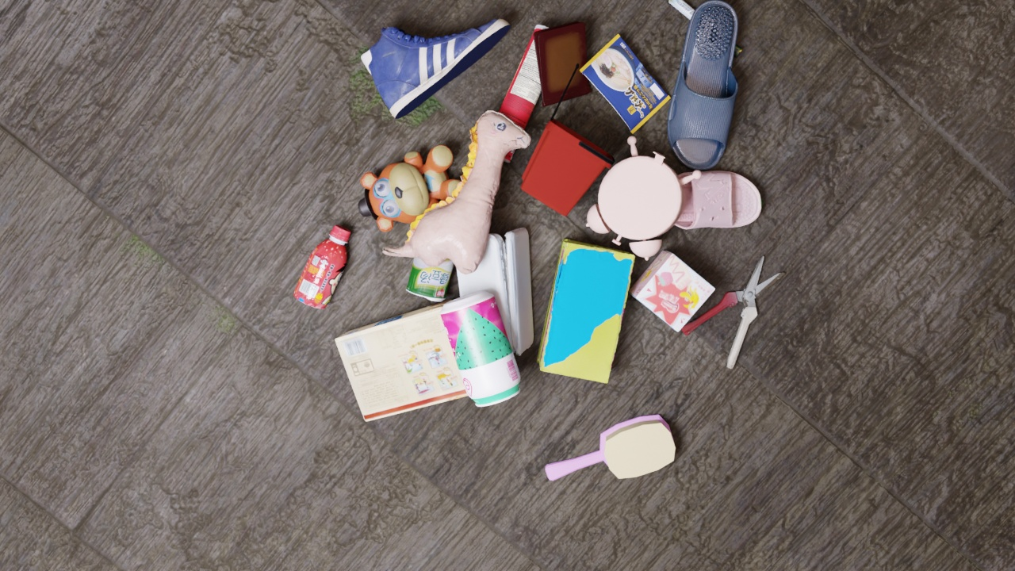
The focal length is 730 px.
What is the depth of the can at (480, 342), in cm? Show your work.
Opposite edges: (465, 296), (501, 402)
Real size ≈ 17.4 cm
Size in the image = √((501 − 465)² + (402 − 296)²) = 112 px
Distance = focal length × real size ÷ size in the image = 730 × 17.4 ÷ 112 = 113.4 cm
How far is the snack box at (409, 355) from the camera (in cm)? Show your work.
Opposite edges: (347, 378), (452, 349)
Real size ≈ 18.1 cm
Size in the image = √((452 − 347)² + (378 − 349)²) = 109 px
Distance = focal length × real size ÷ size in the image = 730 × 18.1 ÷ 109 = 121.2 cm
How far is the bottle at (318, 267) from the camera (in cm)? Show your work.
Opposite edges: (343, 228), (307, 305)
Real size ≈ 14.2 cm
Size in the image = √((343 − 307)² + (305 − 228)²) = 85 px
Distance = focal length × real size ÷ size in the image = 730 × 14.2 ÷ 85 = 122.0 cm
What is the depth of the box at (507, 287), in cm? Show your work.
Opposite edges: (512, 230), (518, 355)
Real size ≈ 20.5 cm
Size in the image = √((518 − 512)² + (355 − 230)²) = 125 px
Distance = focal length × real size ÷ size in the image = 730 × 20.5 ÷ 125 = 119.7 cm
